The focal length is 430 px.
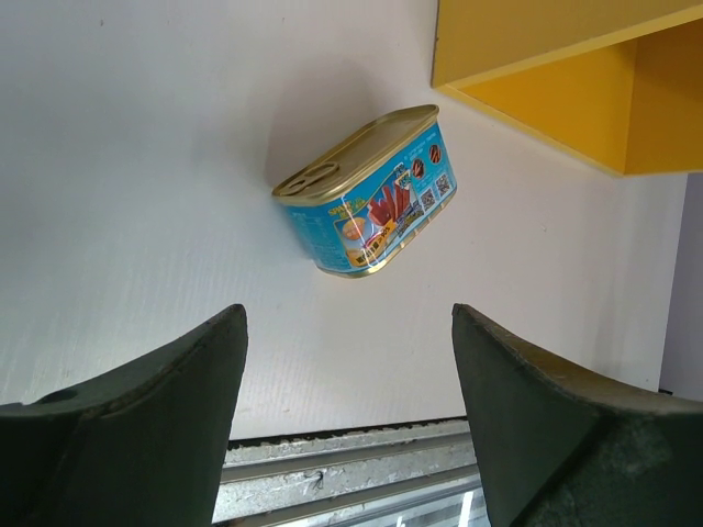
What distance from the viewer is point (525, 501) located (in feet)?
0.291

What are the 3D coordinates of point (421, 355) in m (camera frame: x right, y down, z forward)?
(0.049, 0.067, 0.315)

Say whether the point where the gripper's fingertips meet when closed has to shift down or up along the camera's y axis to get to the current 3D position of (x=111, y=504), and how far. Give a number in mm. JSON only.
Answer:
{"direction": "down", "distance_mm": 21}

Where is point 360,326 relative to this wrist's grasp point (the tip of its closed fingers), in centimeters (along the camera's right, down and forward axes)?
(0.6, 2.2, 12.7)

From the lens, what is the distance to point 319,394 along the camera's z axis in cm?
26.0

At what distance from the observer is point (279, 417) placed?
0.796 feet

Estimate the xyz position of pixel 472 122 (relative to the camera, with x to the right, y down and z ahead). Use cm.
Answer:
(9.2, -11.1, 33.3)

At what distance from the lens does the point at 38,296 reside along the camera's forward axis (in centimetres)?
16.8

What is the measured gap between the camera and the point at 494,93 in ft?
1.082

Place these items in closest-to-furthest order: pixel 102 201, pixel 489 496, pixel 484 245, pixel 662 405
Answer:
pixel 662 405 < pixel 489 496 < pixel 102 201 < pixel 484 245

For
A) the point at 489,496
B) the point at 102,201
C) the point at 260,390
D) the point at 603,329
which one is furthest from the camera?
the point at 603,329

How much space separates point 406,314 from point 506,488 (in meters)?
0.204

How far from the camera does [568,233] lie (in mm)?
448

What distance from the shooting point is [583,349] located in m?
0.498

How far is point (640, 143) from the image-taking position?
1.603ft

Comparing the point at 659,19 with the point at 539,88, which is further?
the point at 539,88

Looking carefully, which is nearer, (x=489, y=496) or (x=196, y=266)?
(x=489, y=496)

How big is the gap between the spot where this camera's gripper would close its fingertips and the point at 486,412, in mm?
56

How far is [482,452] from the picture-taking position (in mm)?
117

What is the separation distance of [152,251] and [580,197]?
43.5 centimetres

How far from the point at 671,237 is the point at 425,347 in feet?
1.933

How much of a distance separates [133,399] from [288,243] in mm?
167

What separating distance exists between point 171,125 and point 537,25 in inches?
8.10

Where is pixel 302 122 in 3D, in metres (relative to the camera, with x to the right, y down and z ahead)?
(-0.029, -0.079, 0.237)

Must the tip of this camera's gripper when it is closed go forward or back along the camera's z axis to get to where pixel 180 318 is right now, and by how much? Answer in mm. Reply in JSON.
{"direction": "forward", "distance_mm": 54}

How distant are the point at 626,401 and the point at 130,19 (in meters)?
0.219

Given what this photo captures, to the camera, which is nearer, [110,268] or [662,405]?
[662,405]
